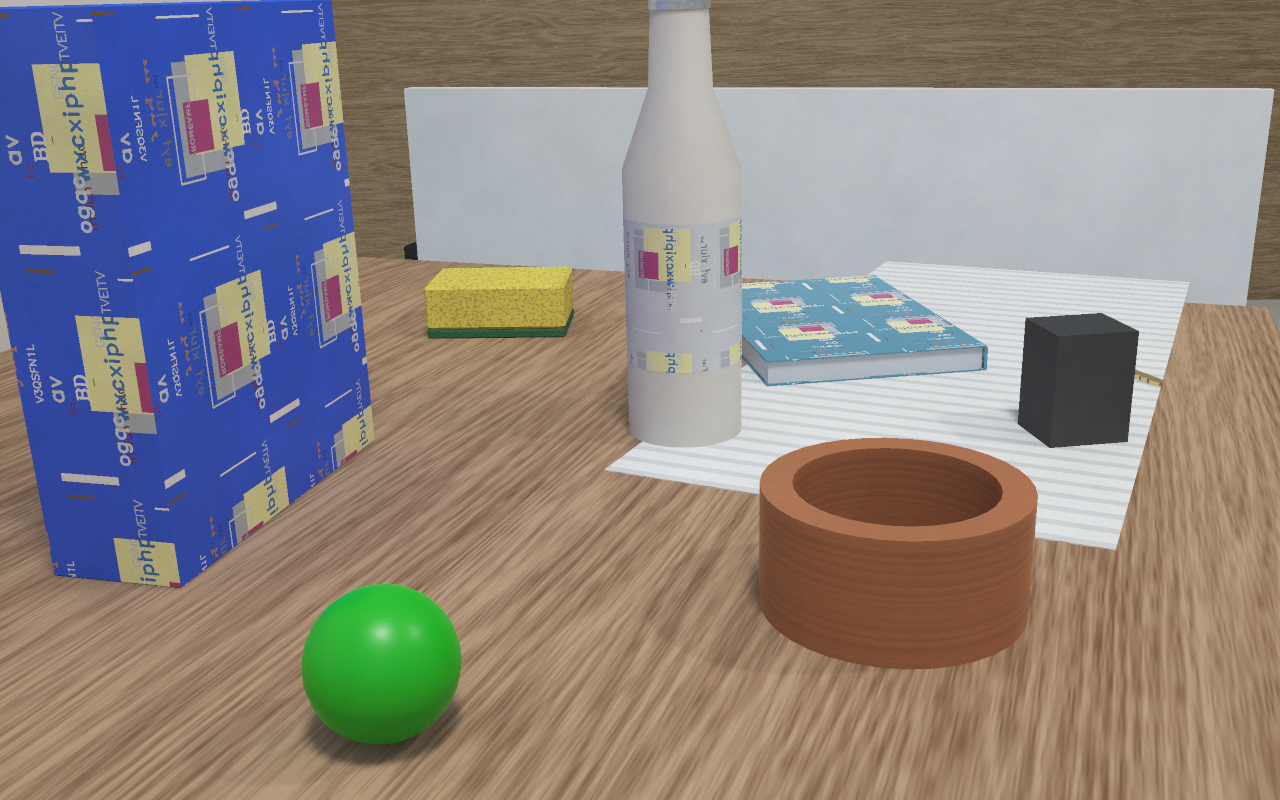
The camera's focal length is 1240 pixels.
(1) How far off is the bottle at (x=682, y=244) from whoever took this picture? Tell me briefly.
Solution: Roughly 60.2 cm.
(2) What's the camera's distance to the block at (x=1077, y=379)? Tell me briefly.
Solution: 61.2 cm from the camera.
(3) Estimate the distance from the camera to the sponge at (x=499, y=302). Tell me briefly.
Solution: About 84.1 cm.
